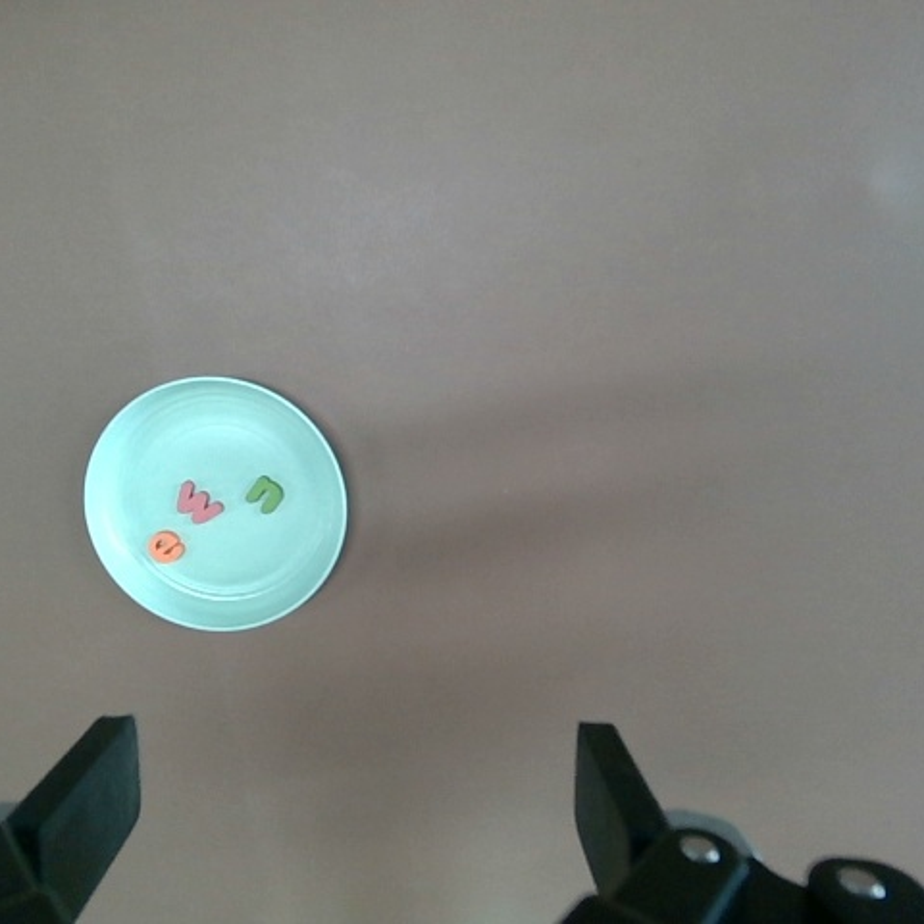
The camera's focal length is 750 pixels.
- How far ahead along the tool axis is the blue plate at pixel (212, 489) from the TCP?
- 16.6 inches
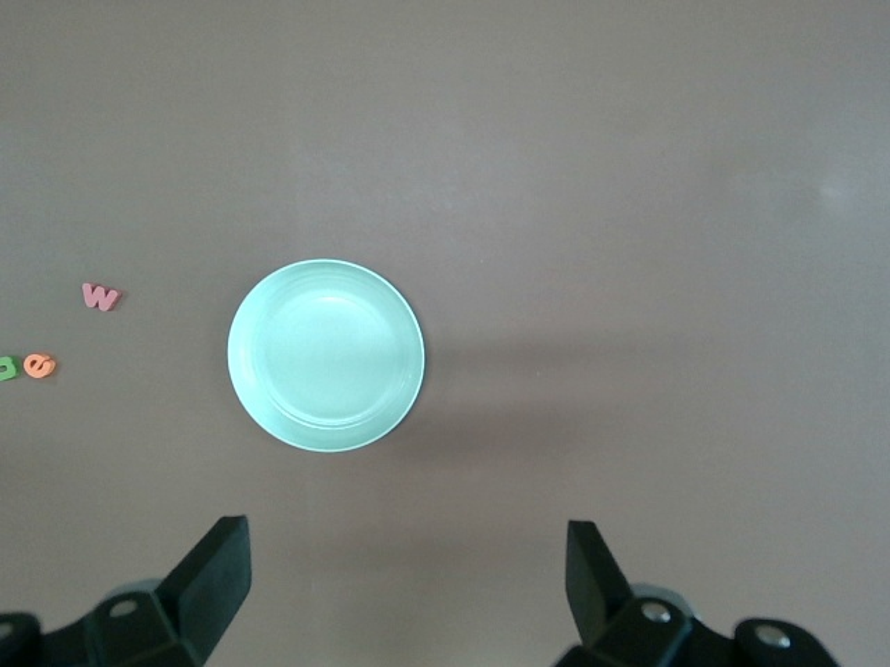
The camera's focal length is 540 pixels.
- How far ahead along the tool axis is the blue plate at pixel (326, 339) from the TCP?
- 15.9 inches
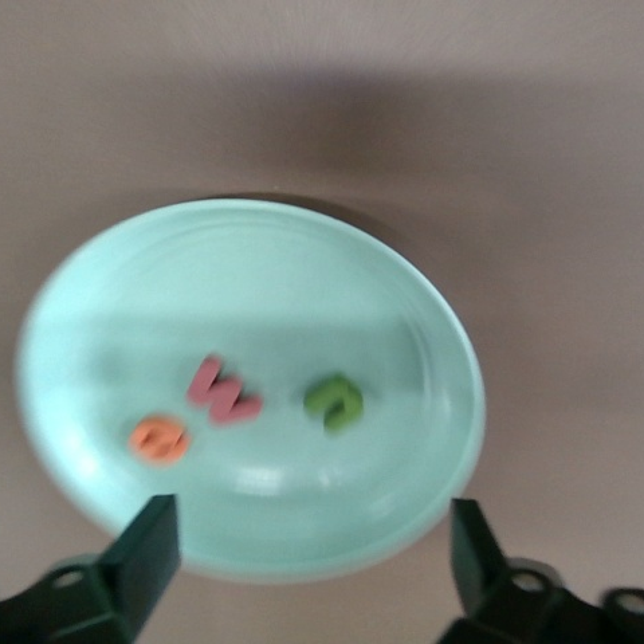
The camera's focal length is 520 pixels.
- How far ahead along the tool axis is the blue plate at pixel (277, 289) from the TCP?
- 2.5 inches
